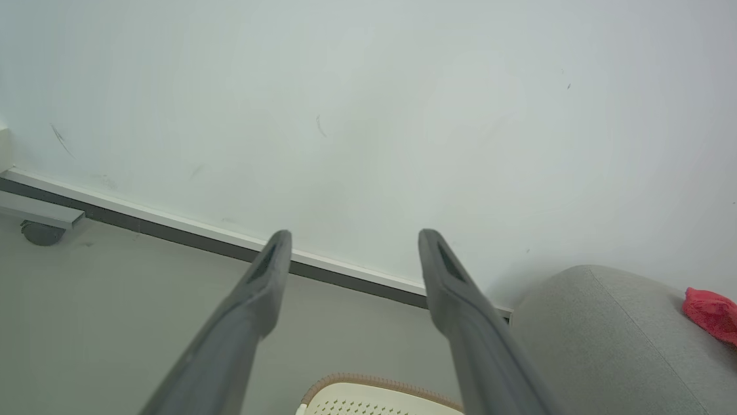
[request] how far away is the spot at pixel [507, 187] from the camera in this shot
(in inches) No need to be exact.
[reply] Looks like 27 in.
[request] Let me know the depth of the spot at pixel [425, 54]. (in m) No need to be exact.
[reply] Approximately 0.56 m.
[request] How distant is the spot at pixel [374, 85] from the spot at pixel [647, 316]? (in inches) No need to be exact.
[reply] 24 in or so.
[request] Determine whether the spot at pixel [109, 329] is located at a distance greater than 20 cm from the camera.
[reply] Yes.
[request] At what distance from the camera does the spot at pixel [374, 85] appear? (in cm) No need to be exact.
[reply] The spot at pixel [374, 85] sits about 58 cm away.
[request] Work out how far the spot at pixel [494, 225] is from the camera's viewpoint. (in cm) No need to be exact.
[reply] Approximately 73 cm.
